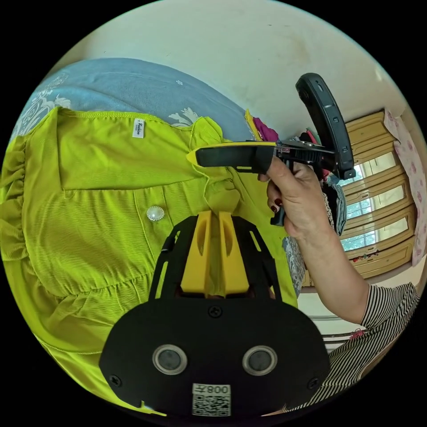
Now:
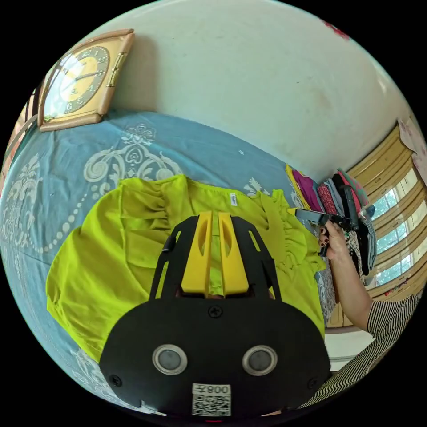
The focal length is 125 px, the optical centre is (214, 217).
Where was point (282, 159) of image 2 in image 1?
[241, 104]
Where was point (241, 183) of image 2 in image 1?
[165, 111]
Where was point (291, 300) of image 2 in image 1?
hidden
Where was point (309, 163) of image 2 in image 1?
[275, 116]
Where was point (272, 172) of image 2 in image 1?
[224, 111]
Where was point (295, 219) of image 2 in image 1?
hidden
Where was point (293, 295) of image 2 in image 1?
hidden
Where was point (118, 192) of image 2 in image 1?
out of view
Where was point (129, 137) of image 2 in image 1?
out of view
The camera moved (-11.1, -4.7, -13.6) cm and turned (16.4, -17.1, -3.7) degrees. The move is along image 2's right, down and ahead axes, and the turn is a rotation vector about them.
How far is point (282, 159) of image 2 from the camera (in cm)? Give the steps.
Match in image 1: (241, 104)
Lens distortion: too large to triangulate
Depth by eye ≈ 77.0 cm
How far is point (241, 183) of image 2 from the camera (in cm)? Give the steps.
Match in image 1: (165, 111)
Lens distortion: too large to triangulate
Depth by eye ≈ 40.2 cm
